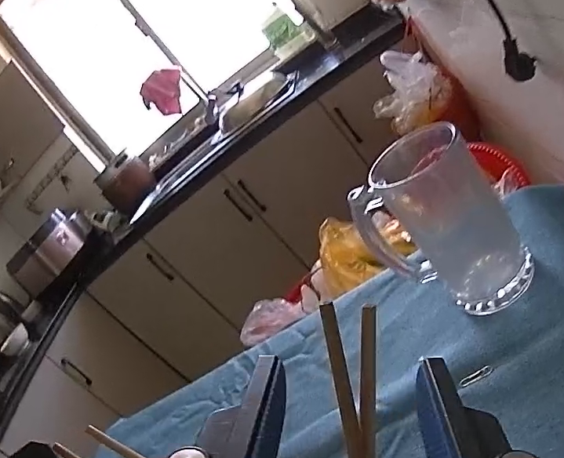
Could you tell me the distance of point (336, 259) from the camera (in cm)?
83.0

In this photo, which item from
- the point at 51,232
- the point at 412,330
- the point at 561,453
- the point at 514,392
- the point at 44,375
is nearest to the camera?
the point at 561,453

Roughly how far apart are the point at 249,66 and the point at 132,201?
0.723m

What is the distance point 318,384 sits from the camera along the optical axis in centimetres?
46.2

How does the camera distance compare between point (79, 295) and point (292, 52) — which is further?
point (292, 52)

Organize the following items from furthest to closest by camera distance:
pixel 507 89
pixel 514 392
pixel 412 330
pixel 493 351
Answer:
1. pixel 507 89
2. pixel 412 330
3. pixel 493 351
4. pixel 514 392

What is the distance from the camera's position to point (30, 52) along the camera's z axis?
6.339ft

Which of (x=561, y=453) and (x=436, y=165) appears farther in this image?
(x=436, y=165)

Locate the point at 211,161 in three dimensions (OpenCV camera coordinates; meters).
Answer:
(-0.219, -0.207, 1.463)

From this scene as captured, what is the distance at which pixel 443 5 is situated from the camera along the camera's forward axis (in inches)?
28.55

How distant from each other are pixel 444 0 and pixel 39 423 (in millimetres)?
1445

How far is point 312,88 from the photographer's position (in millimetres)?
1340

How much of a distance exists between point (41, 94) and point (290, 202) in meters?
1.311

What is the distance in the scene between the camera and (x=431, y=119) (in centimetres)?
111.4

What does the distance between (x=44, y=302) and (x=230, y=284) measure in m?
0.775

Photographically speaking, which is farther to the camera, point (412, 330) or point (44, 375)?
point (44, 375)

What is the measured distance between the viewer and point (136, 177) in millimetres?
1900

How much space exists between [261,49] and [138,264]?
973mm

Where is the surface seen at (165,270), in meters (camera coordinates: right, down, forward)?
(-0.406, 0.140, 1.640)

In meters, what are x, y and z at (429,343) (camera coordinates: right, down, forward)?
(0.128, 0.101, 0.400)

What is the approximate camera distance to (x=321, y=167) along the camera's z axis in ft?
4.729

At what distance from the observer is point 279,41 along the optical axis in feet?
5.906

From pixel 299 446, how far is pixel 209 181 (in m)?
1.162
